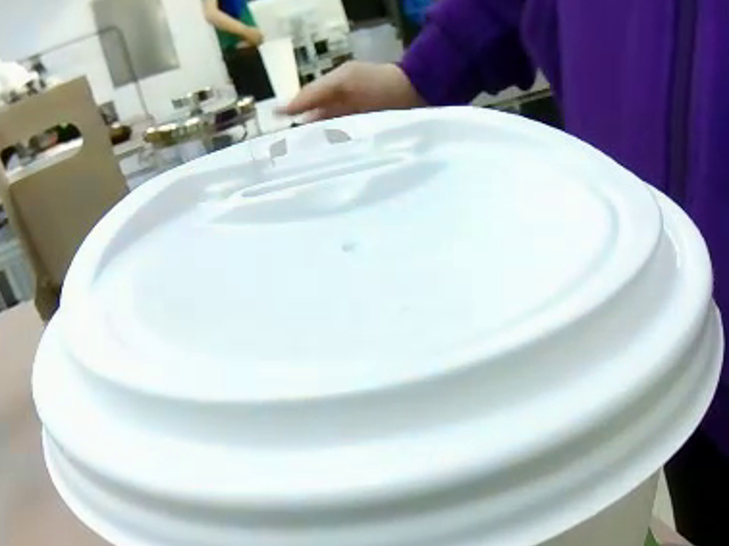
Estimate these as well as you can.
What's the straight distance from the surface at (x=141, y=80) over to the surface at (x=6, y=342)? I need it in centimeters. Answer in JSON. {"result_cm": 584.5}
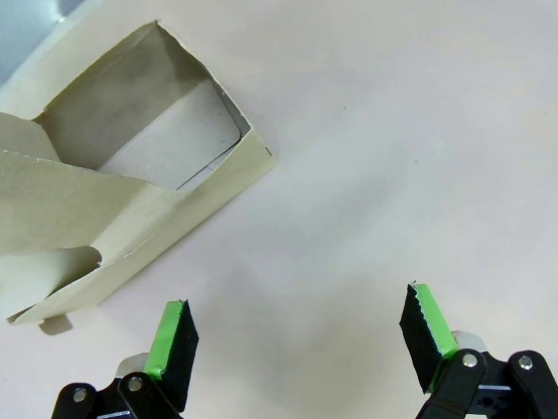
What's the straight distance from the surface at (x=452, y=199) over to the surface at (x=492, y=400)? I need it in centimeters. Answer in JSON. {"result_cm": 16.3}
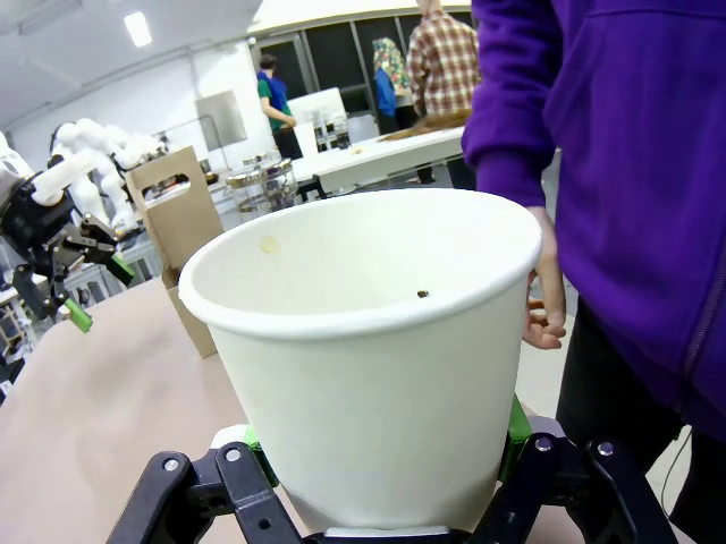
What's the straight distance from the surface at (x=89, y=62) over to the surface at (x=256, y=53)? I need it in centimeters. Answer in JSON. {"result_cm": 260.1}
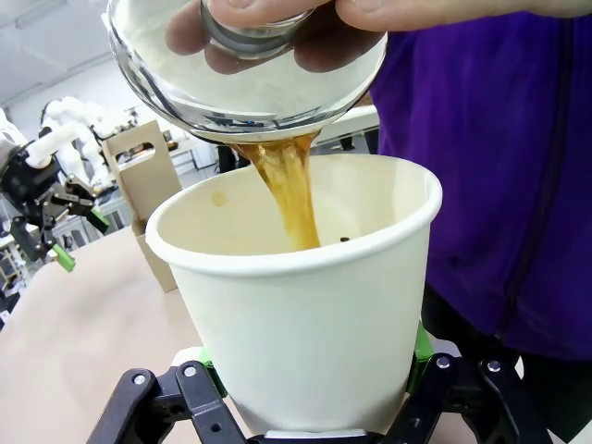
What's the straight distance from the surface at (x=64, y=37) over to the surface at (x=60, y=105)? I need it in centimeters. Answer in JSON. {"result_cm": 292.2}
